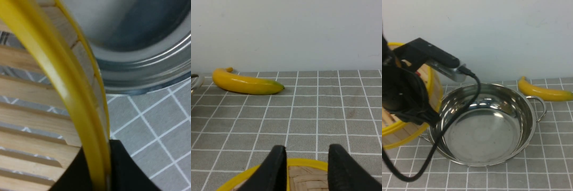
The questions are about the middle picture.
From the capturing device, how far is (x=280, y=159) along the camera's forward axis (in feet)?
0.32

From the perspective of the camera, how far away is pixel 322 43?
548mm

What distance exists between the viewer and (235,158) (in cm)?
35.4

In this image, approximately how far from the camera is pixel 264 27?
541mm

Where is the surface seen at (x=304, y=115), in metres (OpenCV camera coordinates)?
(0.032, 0.036, 0.430)

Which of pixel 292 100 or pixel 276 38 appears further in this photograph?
pixel 276 38

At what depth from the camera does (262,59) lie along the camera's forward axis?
586mm

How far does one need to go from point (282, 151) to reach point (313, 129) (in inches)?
11.59

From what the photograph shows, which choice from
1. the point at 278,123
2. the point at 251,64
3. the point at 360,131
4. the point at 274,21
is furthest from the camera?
the point at 251,64

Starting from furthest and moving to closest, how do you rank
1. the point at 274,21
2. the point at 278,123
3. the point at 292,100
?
the point at 274,21 → the point at 292,100 → the point at 278,123

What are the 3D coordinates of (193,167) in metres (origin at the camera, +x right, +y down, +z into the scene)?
(-0.131, 0.103, 0.347)

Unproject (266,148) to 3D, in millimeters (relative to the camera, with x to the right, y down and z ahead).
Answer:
(-31, 80, 367)

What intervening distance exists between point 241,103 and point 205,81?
14.9 cm

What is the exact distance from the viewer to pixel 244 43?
0.57 metres

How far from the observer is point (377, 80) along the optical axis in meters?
0.52

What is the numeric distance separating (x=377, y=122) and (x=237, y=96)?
28.0cm

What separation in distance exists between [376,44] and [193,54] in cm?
43.0

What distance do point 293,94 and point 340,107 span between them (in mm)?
105

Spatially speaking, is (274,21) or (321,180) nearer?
(321,180)

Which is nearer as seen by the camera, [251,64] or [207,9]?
[207,9]

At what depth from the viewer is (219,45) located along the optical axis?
576 millimetres

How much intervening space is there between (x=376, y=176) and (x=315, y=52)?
0.33 meters

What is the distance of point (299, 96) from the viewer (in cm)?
48.8
